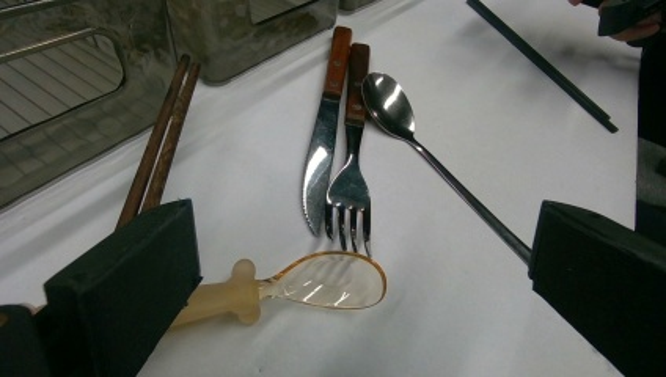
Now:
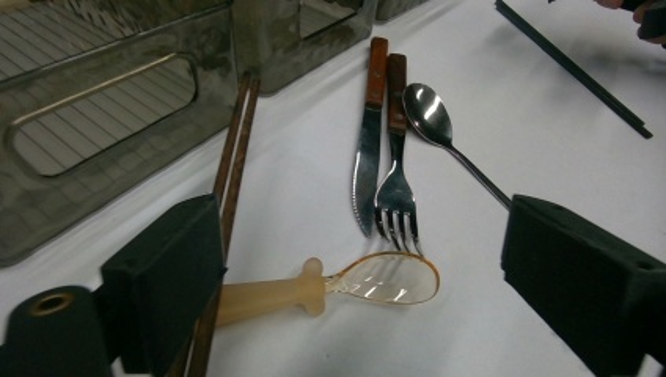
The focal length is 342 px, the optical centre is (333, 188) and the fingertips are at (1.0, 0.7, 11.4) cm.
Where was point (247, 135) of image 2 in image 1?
[179, 123]
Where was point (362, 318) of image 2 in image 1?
[302, 325]
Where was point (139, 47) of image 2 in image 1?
[39, 19]
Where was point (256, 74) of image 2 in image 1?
[199, 59]
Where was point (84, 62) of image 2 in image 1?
out of view
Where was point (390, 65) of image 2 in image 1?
[352, 54]
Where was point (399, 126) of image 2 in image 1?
[357, 117]
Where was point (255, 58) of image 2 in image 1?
[201, 43]
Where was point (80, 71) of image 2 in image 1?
out of view
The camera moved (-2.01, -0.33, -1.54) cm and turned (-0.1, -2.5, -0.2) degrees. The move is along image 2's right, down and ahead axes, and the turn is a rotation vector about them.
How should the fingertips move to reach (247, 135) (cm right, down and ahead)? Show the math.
Match in image 1: (179, 123)
Lens distortion: small
Corrected for the turn = (179, 123) rotated by (0.1, 2.5, 0.2) degrees = (197, 123)
Disparity in x = 197 − 247 = -50 px
Pixels from centre = 197 − 333 = -136 px
Depth = (focal length × move right − pixels from centre × move ahead) ÷ disparity = (342 × (-2.01) − (-136) × (-1.54)) ÷ (-50) = (-687.42 − 209.44) ÷ (-50) = -896.86 ÷ (-50) = 17.9 cm
Right of the camera = (x − centre x) × depth ÷ focal length = (247 − 333) × 17.9 ÷ 342 = -4.5 cm
Down from the camera = (y − centre y) × depth ÷ focal length = (135 − 188) × 17.9 ÷ 342 = -2.8 cm
From the fingertips = (right, down, depth) − fingertips = (-4.5, -2.8, 17.9) − (1.0, 0.7, 11.4) = (-5.5, -3.5, 6.5) cm
Would closing now pinch that exact spot? no
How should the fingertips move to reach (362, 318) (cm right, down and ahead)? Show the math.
Match in image 1: (302, 325)
Lens distortion: small
Corrected for the turn = (302, 325) rotated by (0.1, 2.5, 0.2) degrees = (317, 324)
Disparity in x = 317 − 362 = -45 px
Pixels from centre = 317 − 333 = -16 px
Depth = (focal length × move right − pixels from centre × move ahead) ÷ disparity = (342 × (-2.01) − (-16) × (-1.54)) ÷ (-45) = (-687.42 − 24.64) ÷ (-45) = -712.06 ÷ (-45) = 15.8 cm
Right of the camera = (x − centre x) × depth ÷ focal length = (362 − 333) × 15.8 ÷ 342 = 1.3 cm
Down from the camera = (y − centre y) × depth ÷ focal length = (318 − 188) × 15.8 ÷ 342 = 6.0 cm
From the fingertips = (right, down, depth) − fingertips = (1.3, 6.0, 15.8) − (1.0, 0.7, 11.4) = (0.3, 5.3, 4.4) cm
Would closing now pinch that exact spot? no
